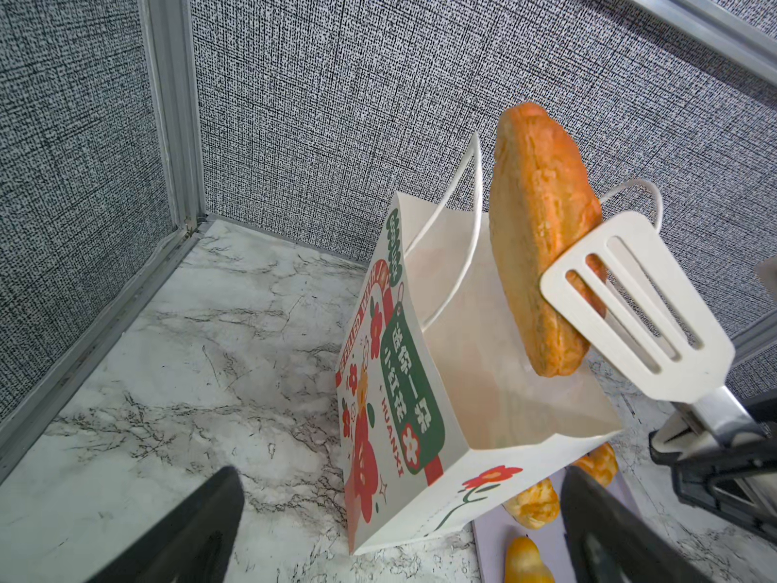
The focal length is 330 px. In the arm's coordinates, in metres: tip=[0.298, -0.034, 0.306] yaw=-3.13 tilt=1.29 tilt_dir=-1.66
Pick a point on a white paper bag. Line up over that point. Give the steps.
White paper bag: pixel (422, 404)
Spot straight below the gripper: below the image
Error right in the image ≈ 0.039 m
Error up in the image ≈ 0.063 m
Image right, in the arm's axes = (cos(yaw), sin(yaw)) = (cos(-3.13), sin(-3.13)) = (-1.000, -0.012)
Image up, in the arm's axes = (-sin(yaw), cos(yaw)) = (0.012, -1.000)
Move = error right · image right + error up · image up = 0.039 · (-1.000, -0.012) + 0.063 · (0.012, -1.000) = (-0.038, -0.063) m
New position = tip + move = (0.298, -0.034) + (-0.038, -0.063) = (0.260, -0.097) m
Length of the move = √((-0.038)² + (-0.063)²) = 0.074 m
Already lined up (within 0.02 m)? 0.074 ≥ 0.02, so no
